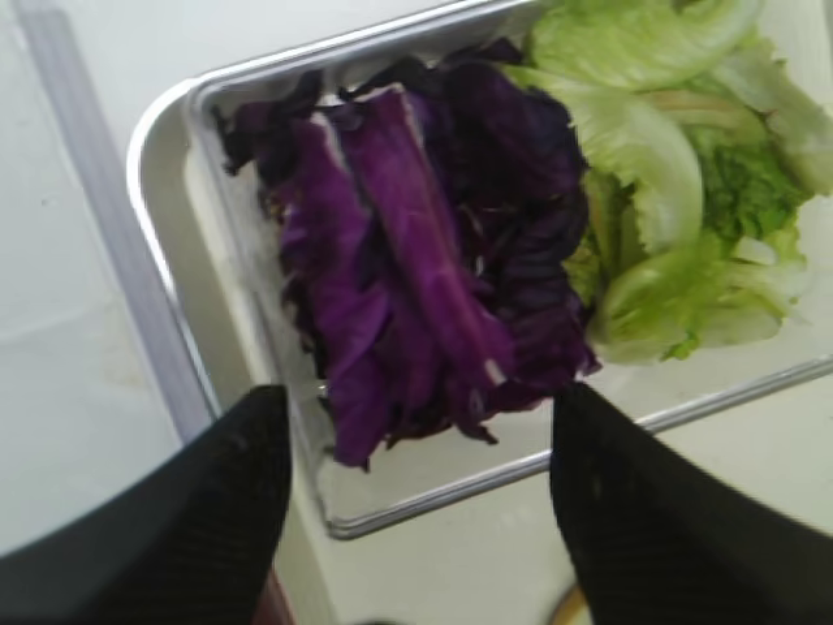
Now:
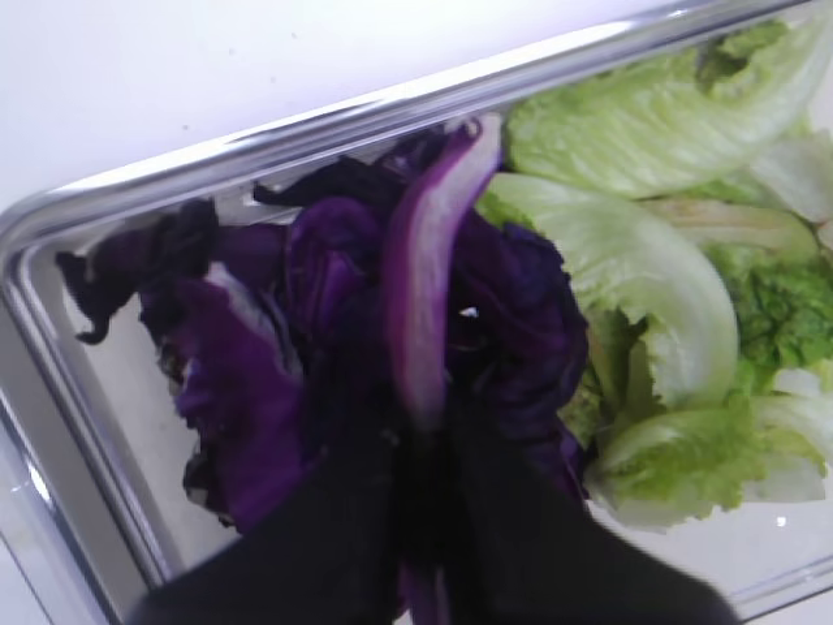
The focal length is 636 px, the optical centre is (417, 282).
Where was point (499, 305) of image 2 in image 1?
[521, 153]
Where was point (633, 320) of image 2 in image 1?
[624, 183]
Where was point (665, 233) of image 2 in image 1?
[647, 112]
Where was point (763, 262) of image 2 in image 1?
[724, 142]
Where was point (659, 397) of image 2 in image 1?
[644, 245]
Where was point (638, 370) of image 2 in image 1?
[628, 235]
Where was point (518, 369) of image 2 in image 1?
[535, 222]
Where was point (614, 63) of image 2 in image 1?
out of view
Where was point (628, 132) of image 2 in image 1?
[619, 39]
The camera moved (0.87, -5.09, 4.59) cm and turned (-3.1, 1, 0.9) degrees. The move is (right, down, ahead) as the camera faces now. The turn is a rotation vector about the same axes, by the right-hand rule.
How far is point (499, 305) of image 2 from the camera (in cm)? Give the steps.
Match in image 1: (521, 153)
Lens distortion: small
Corrected for the turn = (521, 153) rotated by (3.1, -1, -0.9) degrees = (509, 116)
Shift in y = 116 - 305 = -189 px
Pixels from centre = 116 - 282 = -166 px
Depth = (focal length × move down - pixels from centre × move ahead) / shift = (636 × (-5.09) - (-166) × 4.59) / (-189) = (-3237.24 - (-761.94)) / (-189) = -2475.3 / (-189) = 13.1 cm
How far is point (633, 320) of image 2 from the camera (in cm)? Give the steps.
Match in image 1: (624, 183)
Lens distortion: small
Corrected for the turn = (624, 183) rotated by (3.1, -1, -0.9) degrees = (612, 145)
Shift in y = 145 - 320 = -175 px
Pixels from centre = 145 - 282 = -137 px
Depth = (focal length × move down - pixels from centre × move ahead) / shift = (636 × (-5.09) - (-137) × 4.59) / (-175) = (-3237.24 - (-628.83)) / (-175) = -2608.41 / (-175) = 14.9 cm
